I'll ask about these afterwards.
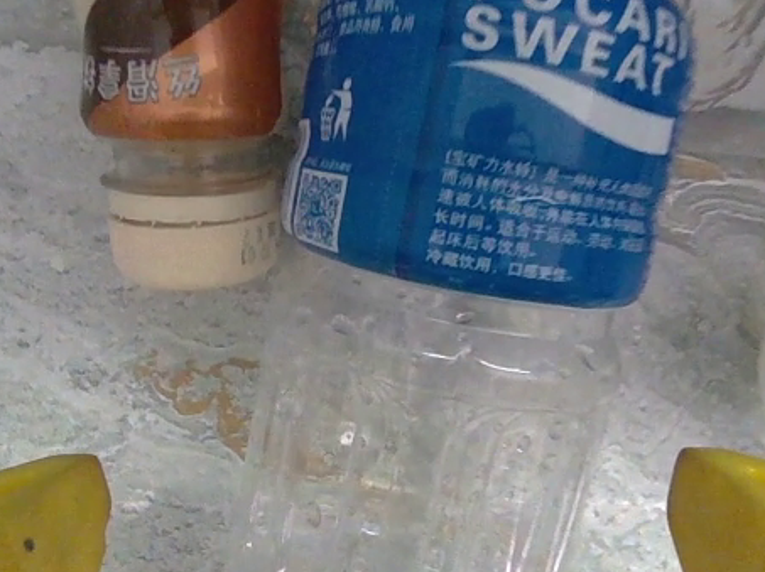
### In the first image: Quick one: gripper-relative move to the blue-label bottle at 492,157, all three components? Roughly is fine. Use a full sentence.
The fingertips will meet the blue-label bottle at 492,157 after a gripper-frame move of 1 centimetre to the right, 4 centimetres up and 2 centimetres forward.

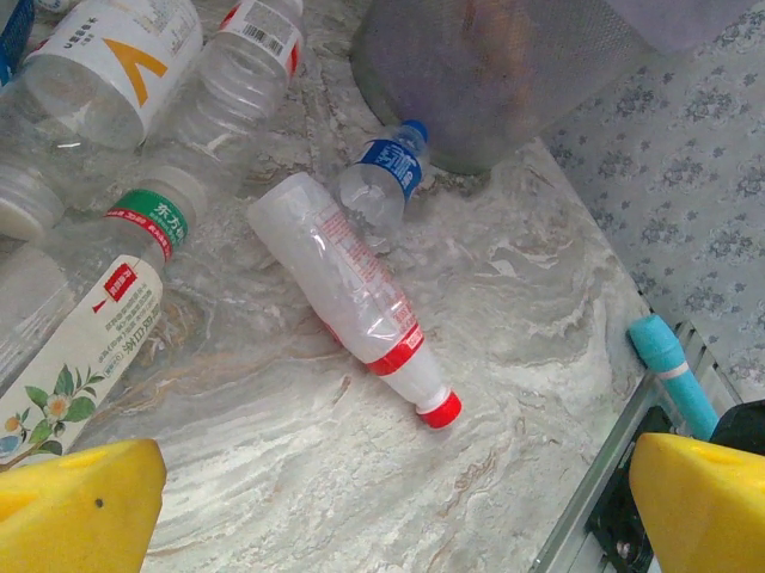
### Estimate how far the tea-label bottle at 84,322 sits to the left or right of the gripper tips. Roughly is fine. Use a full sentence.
The sideways correction needed to align the end effector with the tea-label bottle at 84,322 is 13 centimetres to the left.

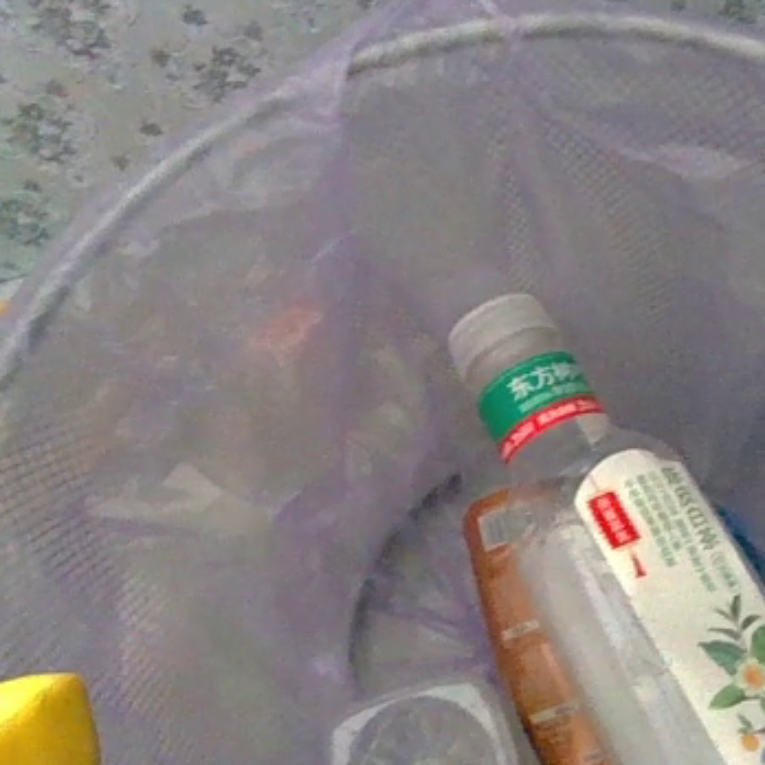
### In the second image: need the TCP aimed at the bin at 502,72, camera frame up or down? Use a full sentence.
To point right at the bin at 502,72, the image-frame shift for the gripper is up.

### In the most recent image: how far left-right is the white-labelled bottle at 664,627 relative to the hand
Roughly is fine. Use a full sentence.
Centering the tool tip on the white-labelled bottle at 664,627 calls for a sideways translation of 6 centimetres to the right.

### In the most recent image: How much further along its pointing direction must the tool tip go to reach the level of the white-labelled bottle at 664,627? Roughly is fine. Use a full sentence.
The fingertips would come level with the white-labelled bottle at 664,627 after a forward move of 13 centimetres.

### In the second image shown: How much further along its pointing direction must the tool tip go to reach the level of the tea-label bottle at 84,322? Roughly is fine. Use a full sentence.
The remaining forward travel before the fingers are even with the tea-label bottle at 84,322 is 11 centimetres.

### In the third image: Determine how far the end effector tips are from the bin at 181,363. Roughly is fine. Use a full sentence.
The bin at 181,363 sits 17 centimetres from the gripper's fingertips.

